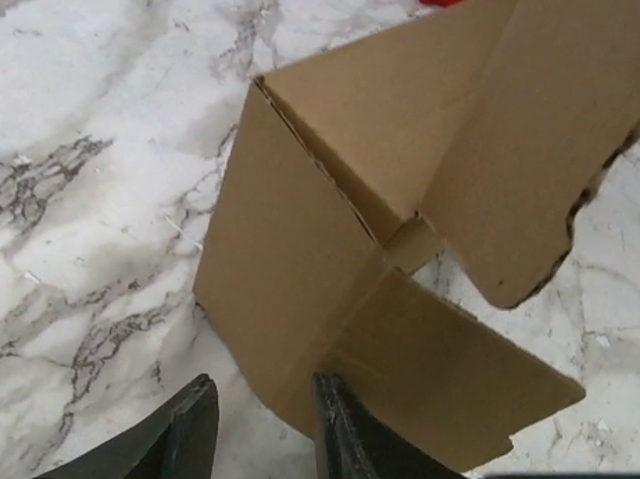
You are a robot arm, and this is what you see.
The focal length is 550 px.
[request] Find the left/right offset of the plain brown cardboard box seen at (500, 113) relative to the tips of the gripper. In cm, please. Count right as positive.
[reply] +4.0
